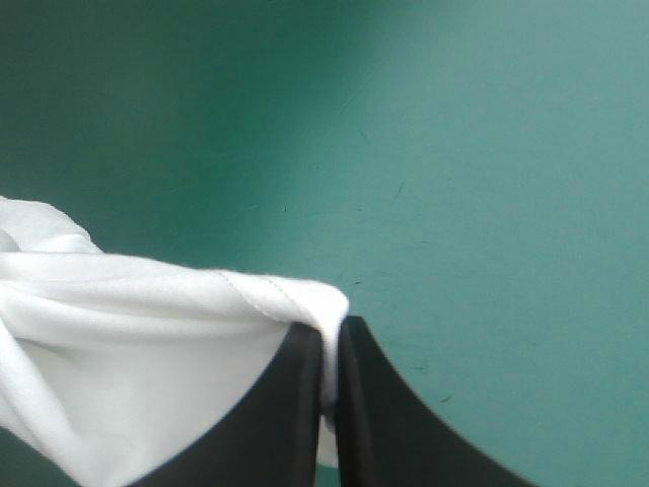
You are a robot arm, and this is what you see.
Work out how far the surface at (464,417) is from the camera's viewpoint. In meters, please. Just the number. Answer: 0.315
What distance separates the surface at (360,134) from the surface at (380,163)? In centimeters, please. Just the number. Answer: 3.1
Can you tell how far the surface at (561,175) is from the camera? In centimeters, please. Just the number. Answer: 38.3
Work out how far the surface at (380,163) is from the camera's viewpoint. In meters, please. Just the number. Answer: 0.389
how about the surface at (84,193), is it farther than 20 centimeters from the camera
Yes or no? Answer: yes
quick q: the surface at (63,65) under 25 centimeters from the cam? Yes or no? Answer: no
